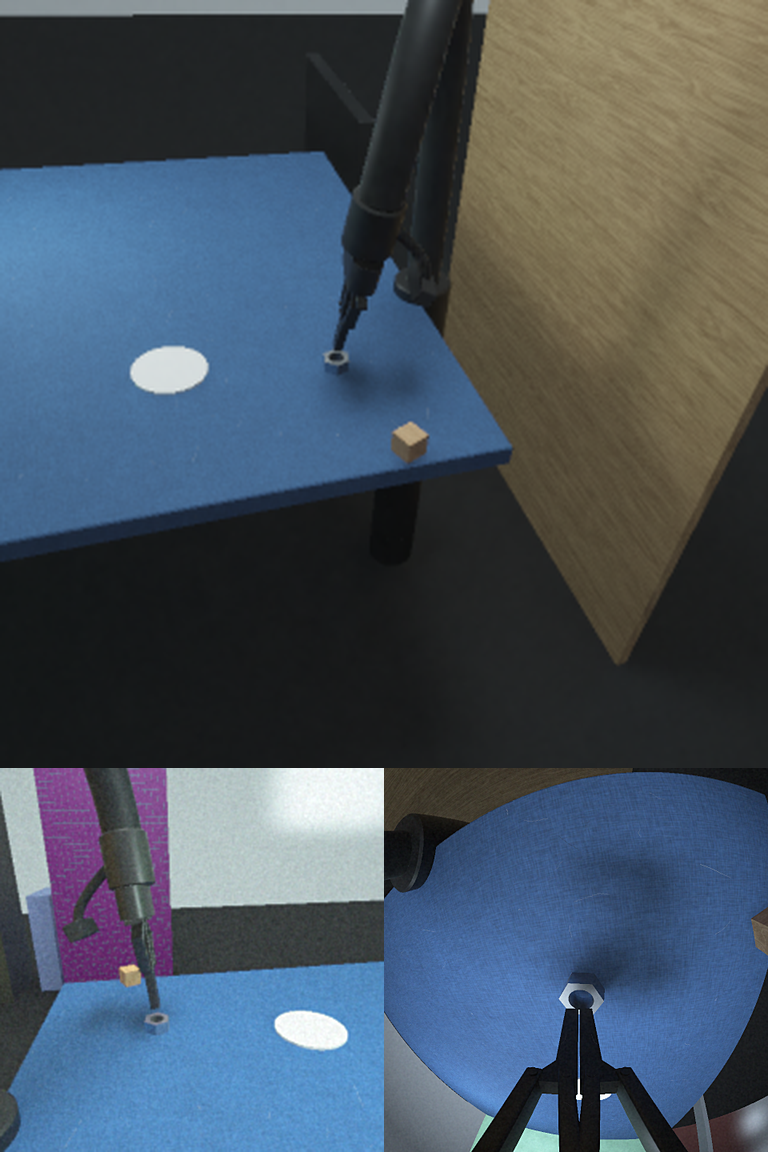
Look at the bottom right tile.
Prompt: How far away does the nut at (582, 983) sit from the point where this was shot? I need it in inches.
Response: 5.4 inches

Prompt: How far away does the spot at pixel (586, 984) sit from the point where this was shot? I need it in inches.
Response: 5.4 inches

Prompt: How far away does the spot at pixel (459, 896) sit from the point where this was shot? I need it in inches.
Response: 5.5 inches

